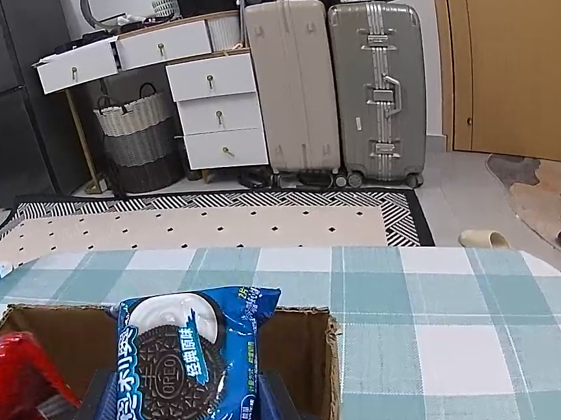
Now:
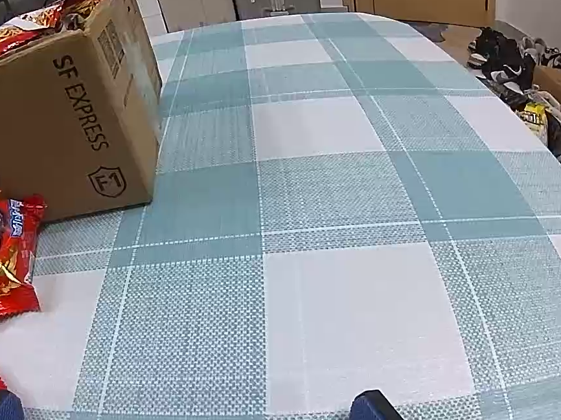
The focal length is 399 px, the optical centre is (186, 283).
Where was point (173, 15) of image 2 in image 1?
[275, 130]
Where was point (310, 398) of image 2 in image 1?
out of view
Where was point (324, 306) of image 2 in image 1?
out of view
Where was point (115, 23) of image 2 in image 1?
out of view
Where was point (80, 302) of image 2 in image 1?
out of view
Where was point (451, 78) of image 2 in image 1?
out of view
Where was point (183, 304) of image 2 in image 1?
out of view
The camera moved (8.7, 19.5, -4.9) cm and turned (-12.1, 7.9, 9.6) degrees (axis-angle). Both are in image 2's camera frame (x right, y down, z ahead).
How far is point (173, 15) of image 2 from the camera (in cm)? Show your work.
In image 1: (275, 130)
Lens distortion: too large to triangulate
Depth by eye ≈ 145.8 cm
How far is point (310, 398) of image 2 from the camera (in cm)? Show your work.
In image 1: out of view, so can't triangulate
Depth by eye ≈ 12.9 cm
